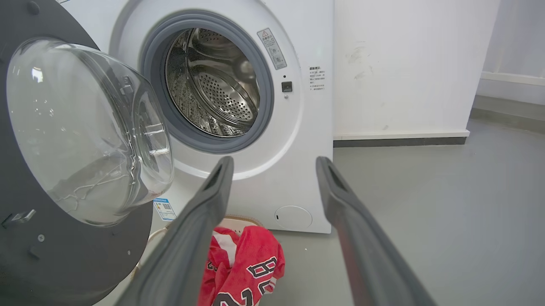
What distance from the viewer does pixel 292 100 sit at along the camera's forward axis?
469mm

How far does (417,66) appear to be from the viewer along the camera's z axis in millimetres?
888

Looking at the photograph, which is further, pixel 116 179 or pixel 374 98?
pixel 374 98

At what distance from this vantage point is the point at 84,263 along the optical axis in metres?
0.241

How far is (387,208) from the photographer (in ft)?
2.431

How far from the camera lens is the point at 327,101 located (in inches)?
17.22

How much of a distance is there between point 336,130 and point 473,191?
1.986ft

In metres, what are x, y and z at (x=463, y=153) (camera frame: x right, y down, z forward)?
(0.901, 0.012, 0.945)

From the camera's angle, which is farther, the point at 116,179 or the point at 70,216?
the point at 116,179

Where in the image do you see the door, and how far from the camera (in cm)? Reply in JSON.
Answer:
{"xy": [84, 254], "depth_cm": 24.6}

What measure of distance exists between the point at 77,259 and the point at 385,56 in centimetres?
112.1

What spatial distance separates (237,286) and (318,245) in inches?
13.44

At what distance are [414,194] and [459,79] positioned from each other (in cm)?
56.3

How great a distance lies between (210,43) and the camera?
0.794 m

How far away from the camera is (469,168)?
855 millimetres

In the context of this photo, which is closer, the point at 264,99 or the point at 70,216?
the point at 70,216

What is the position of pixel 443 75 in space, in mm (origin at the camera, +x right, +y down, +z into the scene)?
(750, -331, 882)

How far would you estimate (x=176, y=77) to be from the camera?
2.596ft
